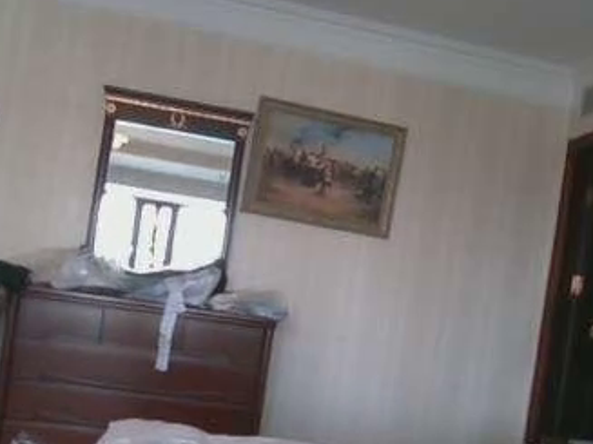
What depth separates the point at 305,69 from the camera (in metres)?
3.929

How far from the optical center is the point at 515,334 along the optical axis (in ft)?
13.109

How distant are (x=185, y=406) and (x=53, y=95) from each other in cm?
171.1

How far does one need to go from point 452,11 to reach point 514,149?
890mm

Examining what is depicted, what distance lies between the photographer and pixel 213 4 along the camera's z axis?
3879 millimetres

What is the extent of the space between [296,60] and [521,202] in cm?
148.5

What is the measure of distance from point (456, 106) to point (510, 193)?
1.900 feet

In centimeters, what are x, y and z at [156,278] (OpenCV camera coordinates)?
(-63.4, 26.2, 328.0)

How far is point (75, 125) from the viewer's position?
370.9 cm

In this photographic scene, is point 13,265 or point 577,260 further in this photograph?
point 577,260

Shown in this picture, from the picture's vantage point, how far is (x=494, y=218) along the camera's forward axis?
13.228 feet

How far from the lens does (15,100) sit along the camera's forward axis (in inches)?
144.73

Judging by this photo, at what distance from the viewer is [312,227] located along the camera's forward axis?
12.676ft

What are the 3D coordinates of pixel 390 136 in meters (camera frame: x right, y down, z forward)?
(0.519, -0.458, 3.969)

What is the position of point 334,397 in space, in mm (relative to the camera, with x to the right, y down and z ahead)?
(207, 955, 3799)

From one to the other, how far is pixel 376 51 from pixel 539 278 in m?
1.571

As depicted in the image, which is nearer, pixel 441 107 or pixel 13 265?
pixel 13 265

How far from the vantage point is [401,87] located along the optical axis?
4.007 meters

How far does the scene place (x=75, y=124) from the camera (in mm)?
3710

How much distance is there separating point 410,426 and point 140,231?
1.795 metres
